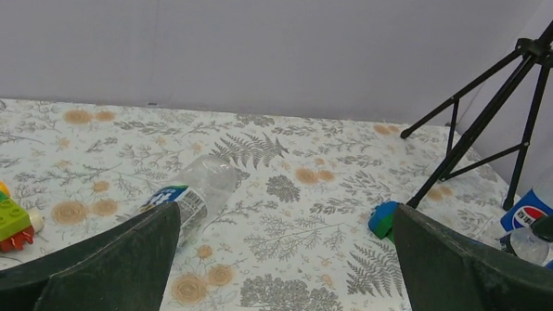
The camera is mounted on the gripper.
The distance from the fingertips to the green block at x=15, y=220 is 366 mm.
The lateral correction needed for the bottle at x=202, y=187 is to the left.
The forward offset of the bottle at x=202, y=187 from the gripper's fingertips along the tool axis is 212 mm.
